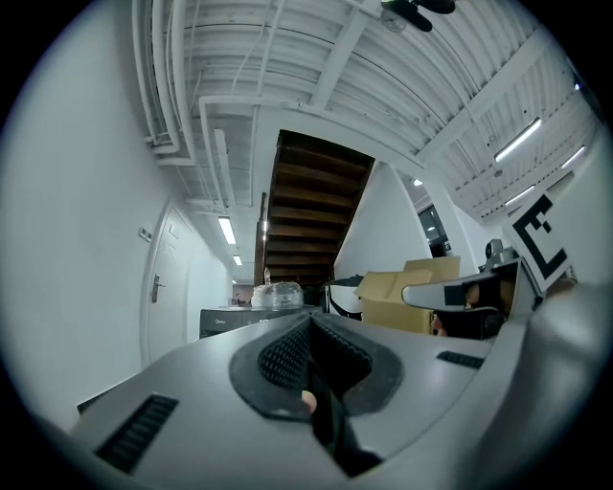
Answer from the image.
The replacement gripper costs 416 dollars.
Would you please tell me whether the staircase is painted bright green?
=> No, it is dark brown.
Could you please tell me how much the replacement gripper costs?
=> The replacement gripper costs 416 dollars.
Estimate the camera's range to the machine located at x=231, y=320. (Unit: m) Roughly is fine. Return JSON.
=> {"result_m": 0.5}
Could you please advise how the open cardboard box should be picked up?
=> Support it from underneath with both sides held steady, rather than lifting it by its loose flaps.
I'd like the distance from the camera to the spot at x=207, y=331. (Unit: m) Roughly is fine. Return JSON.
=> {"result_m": 0.5}
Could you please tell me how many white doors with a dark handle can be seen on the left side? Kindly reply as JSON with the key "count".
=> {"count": 1}
